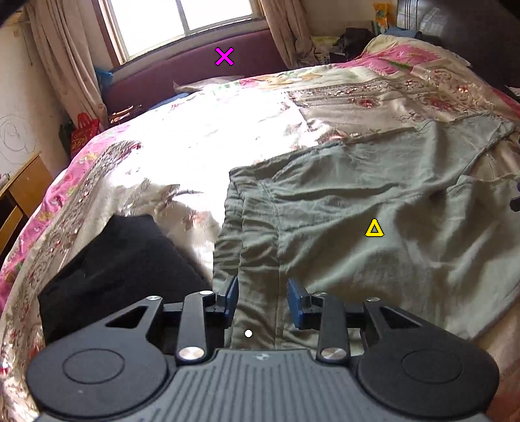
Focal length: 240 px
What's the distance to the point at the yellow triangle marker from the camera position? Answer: 23.7 centimeters.
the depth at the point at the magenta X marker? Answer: 170.7 centimeters.
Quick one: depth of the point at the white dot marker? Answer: 18.2 centimeters.
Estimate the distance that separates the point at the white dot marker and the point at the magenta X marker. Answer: 219.6 centimeters.
